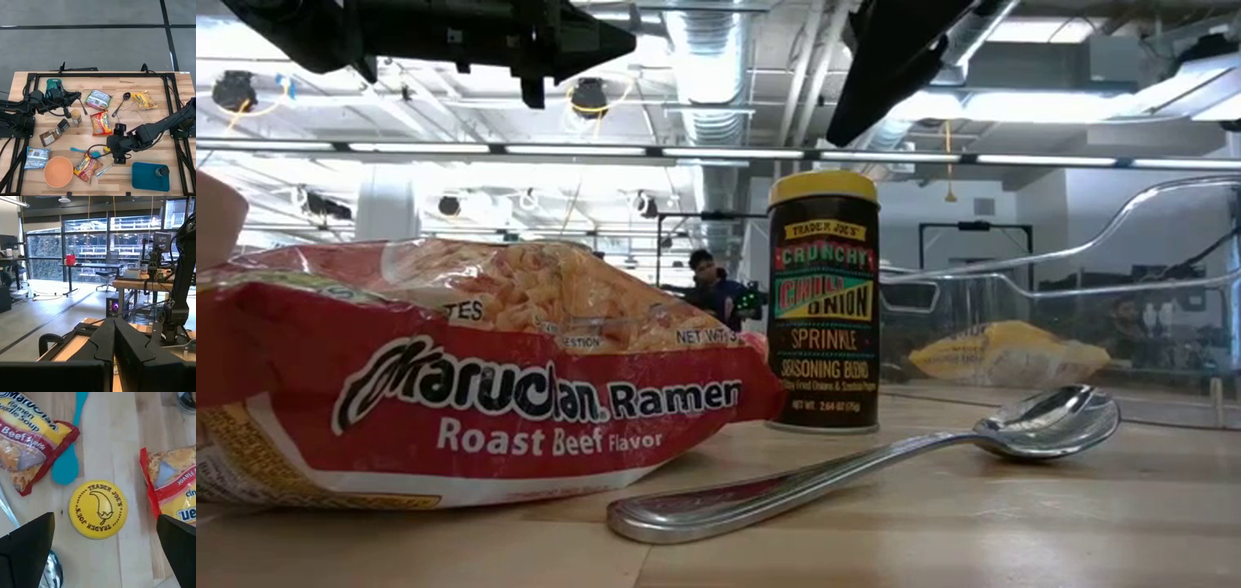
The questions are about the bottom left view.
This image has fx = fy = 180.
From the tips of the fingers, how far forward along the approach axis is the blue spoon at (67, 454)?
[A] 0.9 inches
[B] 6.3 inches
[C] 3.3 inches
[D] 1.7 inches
[B]
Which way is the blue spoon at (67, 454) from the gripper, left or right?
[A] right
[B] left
[B]
